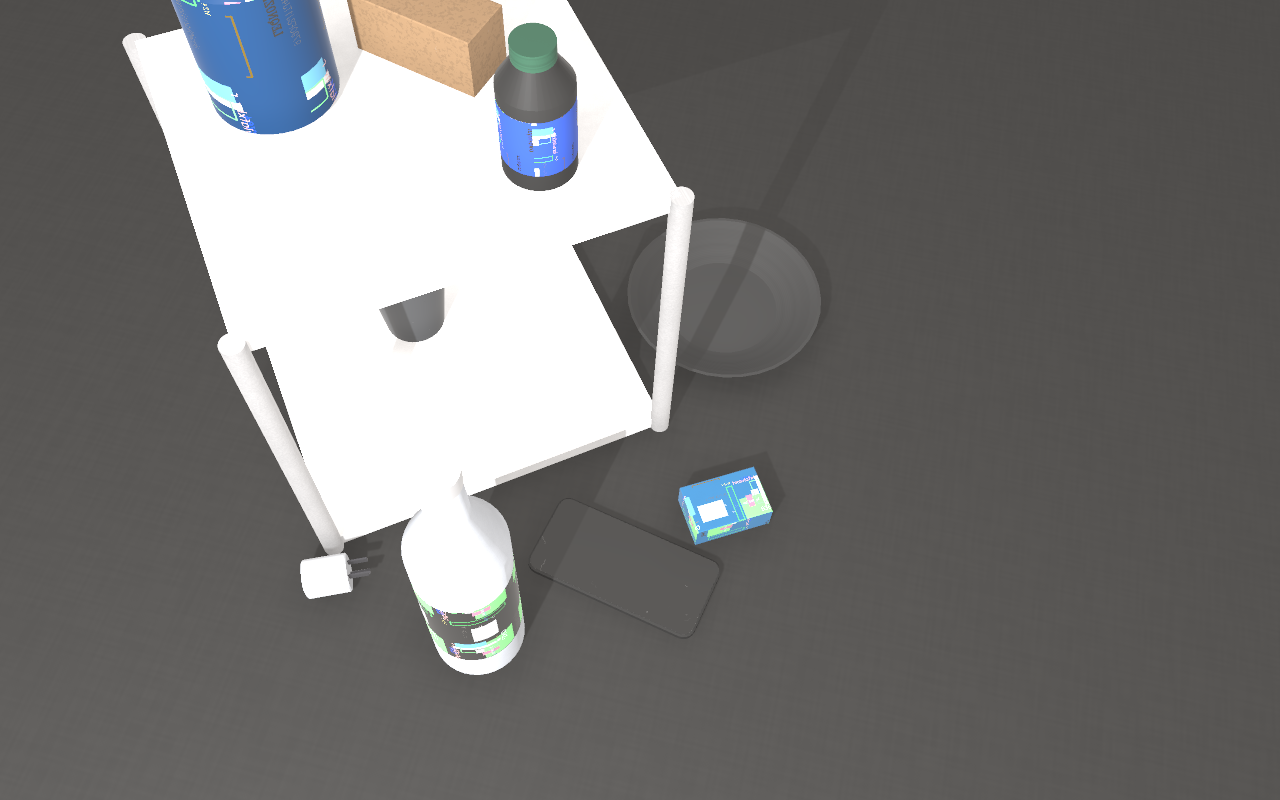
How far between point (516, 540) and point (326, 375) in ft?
0.793

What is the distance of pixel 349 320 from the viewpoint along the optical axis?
1.098m

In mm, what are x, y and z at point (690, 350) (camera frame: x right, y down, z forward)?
(48, -47, 1100)

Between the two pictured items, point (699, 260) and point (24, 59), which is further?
point (24, 59)

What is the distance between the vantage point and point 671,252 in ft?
2.724

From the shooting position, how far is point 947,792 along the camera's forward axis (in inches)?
35.87

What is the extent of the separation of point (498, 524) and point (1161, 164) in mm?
876

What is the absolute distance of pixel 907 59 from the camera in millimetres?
1318

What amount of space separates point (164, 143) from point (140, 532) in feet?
1.479

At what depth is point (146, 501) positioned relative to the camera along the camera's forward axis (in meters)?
1.013

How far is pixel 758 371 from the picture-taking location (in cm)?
107.2

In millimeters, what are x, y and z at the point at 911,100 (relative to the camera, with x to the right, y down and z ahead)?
(304, -335, 1286)

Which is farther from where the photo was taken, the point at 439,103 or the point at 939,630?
the point at 939,630

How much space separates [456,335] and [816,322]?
1.129 feet

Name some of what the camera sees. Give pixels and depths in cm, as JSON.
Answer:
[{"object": "bottle", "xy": [536, 110], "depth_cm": 71.9}]

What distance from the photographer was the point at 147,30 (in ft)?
4.266

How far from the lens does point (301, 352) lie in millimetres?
1078

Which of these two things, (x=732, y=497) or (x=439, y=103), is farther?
(x=732, y=497)
